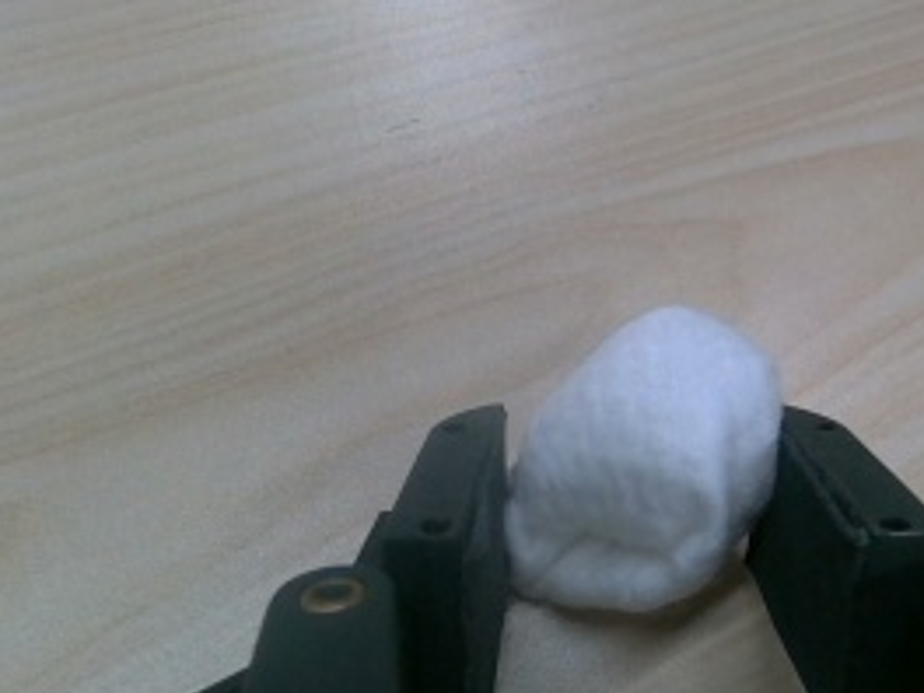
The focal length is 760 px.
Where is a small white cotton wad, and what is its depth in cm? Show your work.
Pixel: (645, 470)
Edges: (525, 441), (770, 481)
Size in the image = sqrt((770 - 525)^2 + (481 - 441)^2) = 248 px
Real size ≈ 2.9 cm
Distance from the camera = focal length * real size / size in the image = 760 * 2.9 / 248 = 8.9 cm
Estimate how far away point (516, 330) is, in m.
0.13
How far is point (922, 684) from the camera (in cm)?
7.5
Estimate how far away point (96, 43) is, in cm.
15.1
